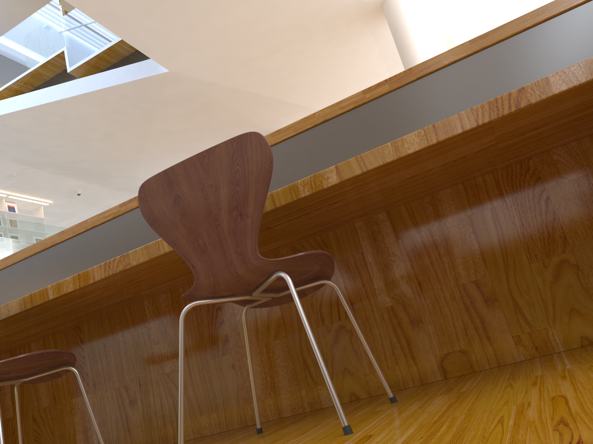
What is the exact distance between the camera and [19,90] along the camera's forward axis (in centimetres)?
699

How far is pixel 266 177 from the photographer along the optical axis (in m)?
1.17

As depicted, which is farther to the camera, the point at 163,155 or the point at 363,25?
the point at 163,155

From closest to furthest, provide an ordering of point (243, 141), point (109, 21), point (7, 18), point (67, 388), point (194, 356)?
point (243, 141) → point (194, 356) → point (67, 388) → point (109, 21) → point (7, 18)

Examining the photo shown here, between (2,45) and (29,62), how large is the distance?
689mm

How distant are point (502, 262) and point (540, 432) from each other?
3.29ft

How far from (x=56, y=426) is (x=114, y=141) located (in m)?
6.43

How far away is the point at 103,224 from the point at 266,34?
11.8ft

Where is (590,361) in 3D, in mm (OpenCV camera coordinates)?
(627, 297, 1095)

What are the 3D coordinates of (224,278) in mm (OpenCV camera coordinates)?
(-169, 134, 1207)

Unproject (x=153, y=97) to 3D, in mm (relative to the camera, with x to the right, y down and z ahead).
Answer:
(-1777, -1547, 6367)

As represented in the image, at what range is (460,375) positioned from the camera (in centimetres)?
154

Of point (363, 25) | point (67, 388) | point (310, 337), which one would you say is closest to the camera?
point (310, 337)

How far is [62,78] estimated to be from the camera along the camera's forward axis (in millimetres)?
6817

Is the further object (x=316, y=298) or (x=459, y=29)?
(x=459, y=29)

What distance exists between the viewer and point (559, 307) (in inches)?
57.4

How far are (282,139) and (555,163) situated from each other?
941mm

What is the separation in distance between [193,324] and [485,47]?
143 cm

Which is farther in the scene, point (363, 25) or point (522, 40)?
point (363, 25)

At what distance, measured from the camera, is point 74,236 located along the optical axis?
7.74ft

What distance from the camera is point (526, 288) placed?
59.0 inches

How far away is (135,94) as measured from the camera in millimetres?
6272

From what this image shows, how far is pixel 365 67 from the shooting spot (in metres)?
6.28
